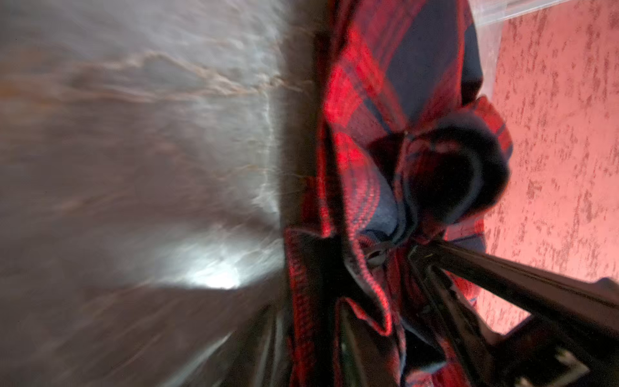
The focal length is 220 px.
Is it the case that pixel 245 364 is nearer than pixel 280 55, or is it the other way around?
pixel 245 364

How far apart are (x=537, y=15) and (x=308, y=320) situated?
0.812m

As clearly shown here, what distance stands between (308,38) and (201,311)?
0.354 ft

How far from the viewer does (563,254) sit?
50.6cm

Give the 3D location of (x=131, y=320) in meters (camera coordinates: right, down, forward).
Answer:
(-0.049, 0.033, 0.061)

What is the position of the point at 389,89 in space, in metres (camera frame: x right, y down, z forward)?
(0.038, -0.044, 0.099)

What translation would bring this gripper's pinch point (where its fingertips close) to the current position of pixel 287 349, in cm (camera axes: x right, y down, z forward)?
(-0.9, 2.3, 1.6)

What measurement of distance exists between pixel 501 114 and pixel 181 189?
761mm

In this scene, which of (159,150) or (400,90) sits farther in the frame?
(400,90)

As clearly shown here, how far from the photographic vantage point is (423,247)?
0.425 feet

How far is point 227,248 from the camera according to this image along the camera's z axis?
7.9 cm

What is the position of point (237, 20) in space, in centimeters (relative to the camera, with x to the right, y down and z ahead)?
(-2.3, -5.2, 7.1)

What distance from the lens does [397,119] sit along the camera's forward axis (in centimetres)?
10.8

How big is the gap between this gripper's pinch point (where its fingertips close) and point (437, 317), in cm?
8.0

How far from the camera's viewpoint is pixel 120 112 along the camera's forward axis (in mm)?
54

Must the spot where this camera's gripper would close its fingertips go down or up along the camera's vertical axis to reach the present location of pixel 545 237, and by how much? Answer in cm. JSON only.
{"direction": "down", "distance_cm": 5.2}

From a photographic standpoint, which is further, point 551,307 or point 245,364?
point 551,307

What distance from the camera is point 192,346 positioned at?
7.4cm

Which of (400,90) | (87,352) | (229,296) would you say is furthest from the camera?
(400,90)

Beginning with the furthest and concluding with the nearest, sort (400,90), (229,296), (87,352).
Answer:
(400,90)
(229,296)
(87,352)

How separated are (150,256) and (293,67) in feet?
0.265

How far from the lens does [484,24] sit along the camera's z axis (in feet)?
1.180

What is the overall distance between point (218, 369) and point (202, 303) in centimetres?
2.9

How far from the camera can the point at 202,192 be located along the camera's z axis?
0.070 metres

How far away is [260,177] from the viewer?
0.085 meters

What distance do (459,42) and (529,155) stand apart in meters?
0.625

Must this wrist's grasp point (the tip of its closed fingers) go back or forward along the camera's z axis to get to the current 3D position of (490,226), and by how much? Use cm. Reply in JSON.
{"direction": "forward", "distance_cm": 50.0}
